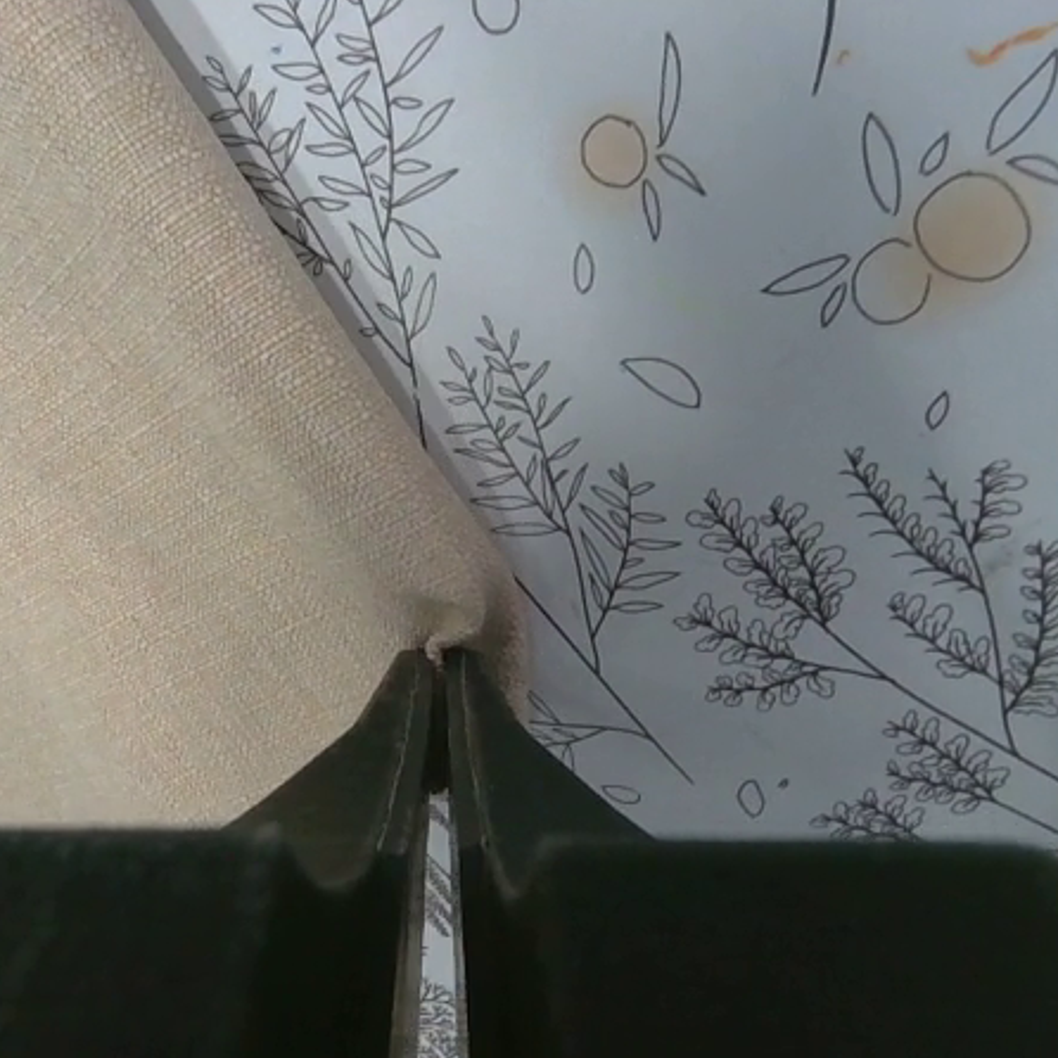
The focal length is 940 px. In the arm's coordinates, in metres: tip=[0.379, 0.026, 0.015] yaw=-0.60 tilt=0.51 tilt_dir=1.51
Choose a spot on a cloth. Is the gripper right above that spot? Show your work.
Cloth: pixel (72, 527)
Going straight down, the gripper lands at: (441, 666)
Gap right in the picture: about -0.065 m
Gap up in the picture: about 0.016 m
Picture right, in the arm's axes = (cos(yaw), sin(yaw)) = (cos(-0.60), sin(-0.60)) = (0.825, -0.565)
Picture up, in the arm's axes = (-sin(yaw), cos(yaw)) = (0.565, 0.825)
Move = gap right * picture right + gap up * picture up = -0.065 * (0.825, -0.565) + 0.016 * (0.565, 0.825) = (-0.045, 0.050) m
Goal = tip + move = (0.379, 0.026) + (-0.045, 0.050) = (0.334, 0.076) m
Distance to move = sqrt((-0.045)^2 + 0.050^2) = 0.067 m
Lined up (within 0.02 m)? 0.067 >= 0.02, so no
